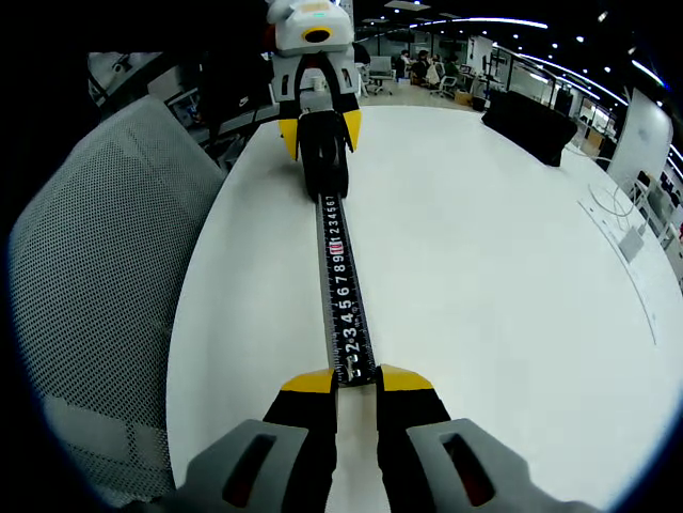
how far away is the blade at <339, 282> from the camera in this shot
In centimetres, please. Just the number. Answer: 16
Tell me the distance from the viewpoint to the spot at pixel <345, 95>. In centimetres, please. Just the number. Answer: 20
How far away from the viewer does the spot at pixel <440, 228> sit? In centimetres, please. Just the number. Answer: 20
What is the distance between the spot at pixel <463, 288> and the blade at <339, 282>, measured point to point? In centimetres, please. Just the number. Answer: 10
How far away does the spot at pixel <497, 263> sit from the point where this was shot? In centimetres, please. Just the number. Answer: 17
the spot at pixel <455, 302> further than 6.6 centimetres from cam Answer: Yep
